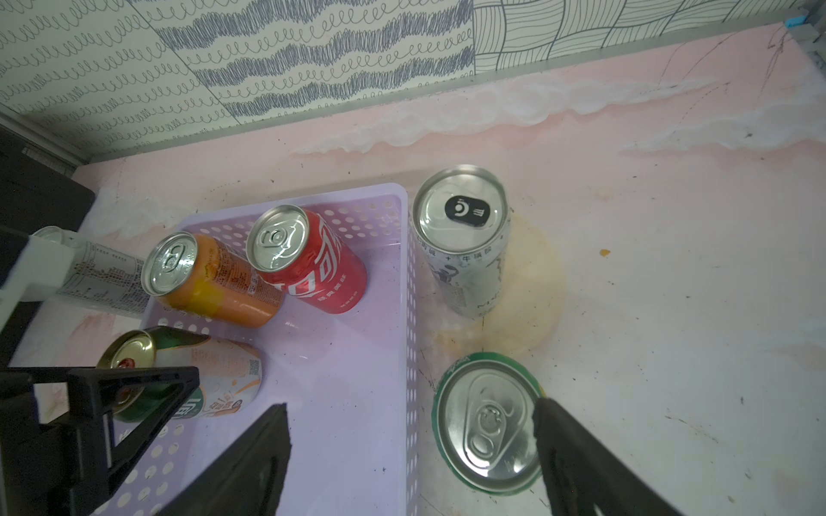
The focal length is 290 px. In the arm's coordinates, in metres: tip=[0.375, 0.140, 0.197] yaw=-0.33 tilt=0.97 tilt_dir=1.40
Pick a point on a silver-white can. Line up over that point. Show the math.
Silver-white can: pixel (460, 205)
Going straight down, the gripper lands at: (439, 416)
Gap right in the picture ≈ 0.021 m
Gap up in the picture ≈ 0.098 m
Picture right, in the arm's axes = (cos(yaw), sin(yaw)) = (cos(-0.33), sin(-0.33)) = (0.946, -0.324)
Picture up, in the arm's axes = (-sin(yaw), cos(yaw)) = (0.324, 0.946)
Move = gap right × picture right + gap up × picture up = 0.021 × (0.946, -0.324) + 0.098 × (0.324, 0.946) = (0.052, 0.086) m
New position = tip + move = (0.375, 0.140) + (0.052, 0.086) = (0.427, 0.226) m
Length of the move = √(0.052² + 0.086²) = 0.100 m
Lined up before moving (within 0.02 m)? 0.100 ≥ 0.02, so no
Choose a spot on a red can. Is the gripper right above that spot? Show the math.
Red can: pixel (299, 255)
Going straight down, the gripper lands at: (439, 416)
Gap right in the picture ≈ -0.100 m
Gap up in the picture ≈ 0.098 m
Picture right, in the arm's axes = (cos(yaw), sin(yaw)) = (cos(-0.33), sin(-0.33)) = (0.946, -0.324)
Picture up, in the arm's axes = (-sin(yaw), cos(yaw)) = (0.324, 0.946)
Move = gap right × picture right + gap up × picture up = -0.100 × (0.946, -0.324) + 0.098 × (0.324, 0.946) = (-0.063, 0.125) m
New position = tip + move = (0.375, 0.140) + (-0.063, 0.125) = (0.312, 0.265) m
Length of the move = √((-0.063)² + 0.125²) = 0.140 m
Lined up (within 0.02 m)? 0.140 ≥ 0.02, so no
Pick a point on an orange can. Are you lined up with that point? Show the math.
Orange can: pixel (199, 278)
Going straight down, the gripper lands at: (439, 416)
Gap right in the picture ≈ -0.196 m
Gap up in the picture ≈ 0.093 m
Picture right, in the arm's axes = (cos(yaw), sin(yaw)) = (cos(-0.33), sin(-0.33)) = (0.946, -0.324)
Picture up, in the arm's axes = (-sin(yaw), cos(yaw)) = (0.324, 0.946)
Move = gap right × picture right + gap up × picture up = -0.196 × (0.946, -0.324) + 0.093 × (0.324, 0.946) = (-0.155, 0.151) m
New position = tip + move = (0.375, 0.140) + (-0.155, 0.151) = (0.220, 0.291) m
Length of the move = √((-0.155)² + 0.151²) = 0.216 m
Lined up (within 0.02 m)? 0.216 ≥ 0.02, so no
